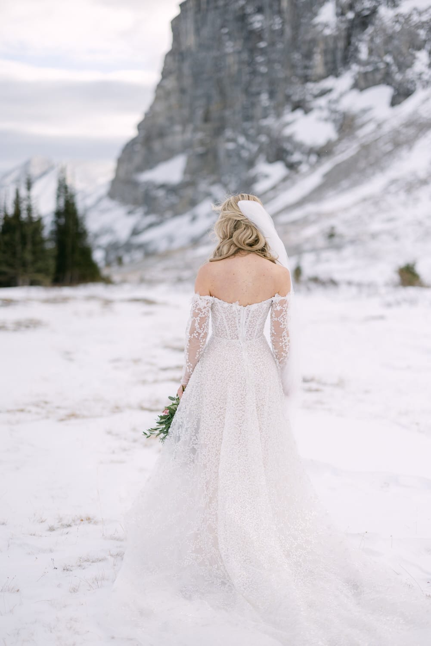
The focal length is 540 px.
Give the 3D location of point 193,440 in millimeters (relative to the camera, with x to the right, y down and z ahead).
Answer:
(-168, 879, 4023)

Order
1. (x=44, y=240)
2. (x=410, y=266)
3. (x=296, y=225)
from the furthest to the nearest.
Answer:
(x=296, y=225)
(x=44, y=240)
(x=410, y=266)

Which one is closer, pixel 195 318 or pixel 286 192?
pixel 195 318

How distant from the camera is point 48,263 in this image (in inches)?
1556

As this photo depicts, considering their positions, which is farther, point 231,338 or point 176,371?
point 176,371

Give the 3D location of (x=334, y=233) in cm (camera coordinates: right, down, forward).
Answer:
(979, -737, 4406)

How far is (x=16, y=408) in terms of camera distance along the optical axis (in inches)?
332

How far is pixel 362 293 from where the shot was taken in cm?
2394

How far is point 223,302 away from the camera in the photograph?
3.82 meters

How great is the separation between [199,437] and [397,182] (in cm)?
5417

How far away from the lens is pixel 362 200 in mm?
53344

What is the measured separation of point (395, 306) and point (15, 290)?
20.1m

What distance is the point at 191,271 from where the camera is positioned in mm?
48031

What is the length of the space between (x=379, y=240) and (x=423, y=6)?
55875 mm

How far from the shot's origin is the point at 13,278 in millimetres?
39375

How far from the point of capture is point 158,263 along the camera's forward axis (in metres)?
63.1

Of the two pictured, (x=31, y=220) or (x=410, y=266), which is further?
(x=31, y=220)

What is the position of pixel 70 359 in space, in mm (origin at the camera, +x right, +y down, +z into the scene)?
(-3383, 858, 12516)

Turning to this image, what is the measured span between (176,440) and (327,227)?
46158 millimetres

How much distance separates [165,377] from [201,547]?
7011 mm

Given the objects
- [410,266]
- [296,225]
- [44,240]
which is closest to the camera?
[410,266]

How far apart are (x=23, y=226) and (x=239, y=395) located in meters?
39.0

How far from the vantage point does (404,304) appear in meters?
19.0
